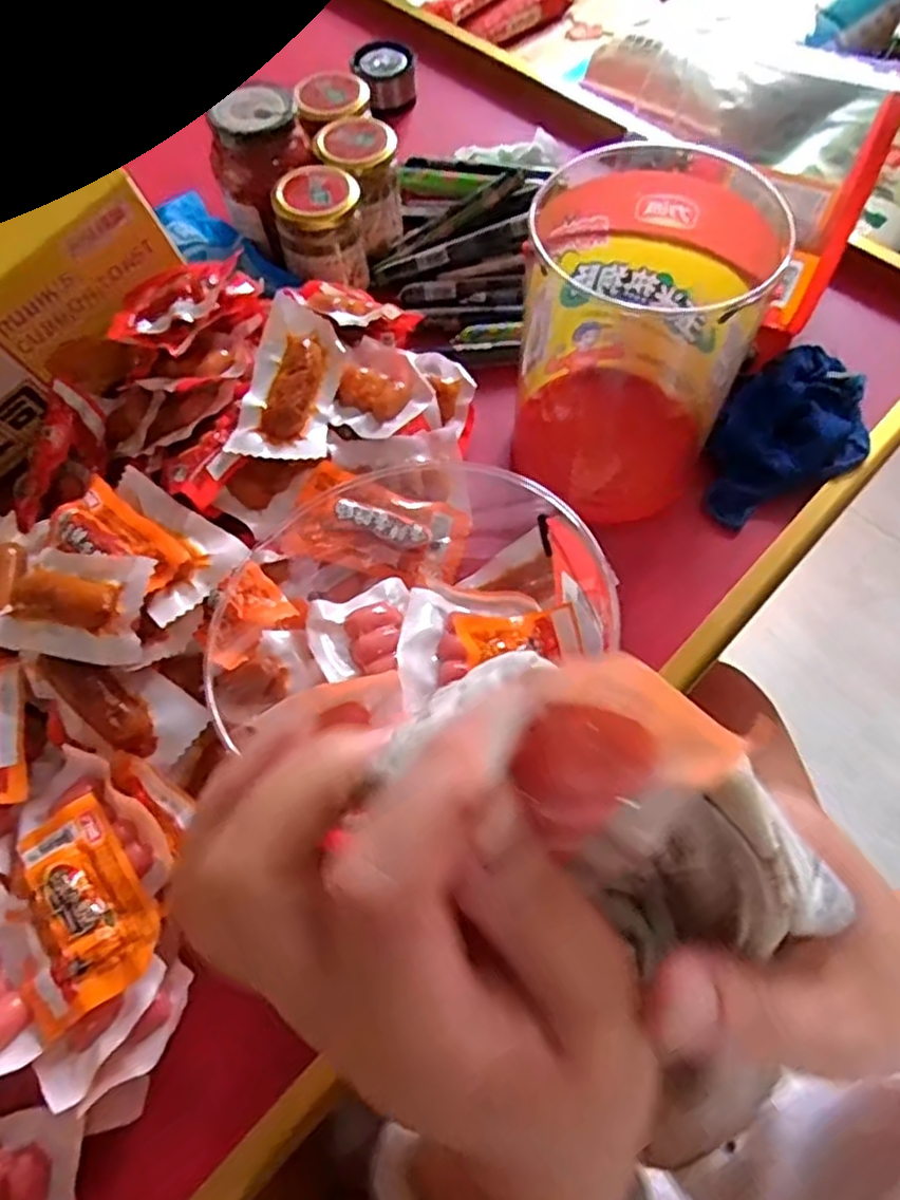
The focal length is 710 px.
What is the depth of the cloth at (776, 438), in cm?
50.9
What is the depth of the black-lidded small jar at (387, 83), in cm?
71.5
